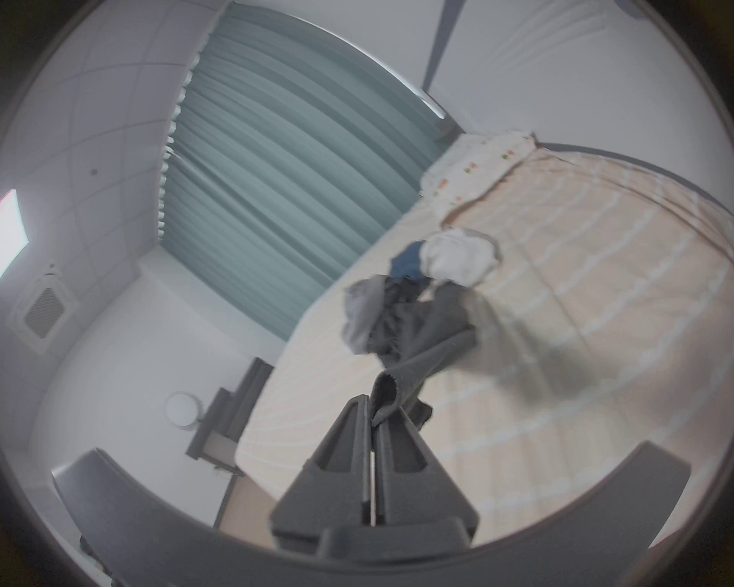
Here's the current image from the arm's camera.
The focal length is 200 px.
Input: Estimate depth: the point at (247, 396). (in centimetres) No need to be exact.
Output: 224 centimetres.
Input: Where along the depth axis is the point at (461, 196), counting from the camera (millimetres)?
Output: 557 millimetres.
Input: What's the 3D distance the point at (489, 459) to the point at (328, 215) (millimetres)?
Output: 1780 millimetres.
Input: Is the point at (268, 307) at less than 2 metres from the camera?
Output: No.
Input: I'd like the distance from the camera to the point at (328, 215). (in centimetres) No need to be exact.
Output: 164 centimetres.
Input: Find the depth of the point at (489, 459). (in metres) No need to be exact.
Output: 0.17 metres.
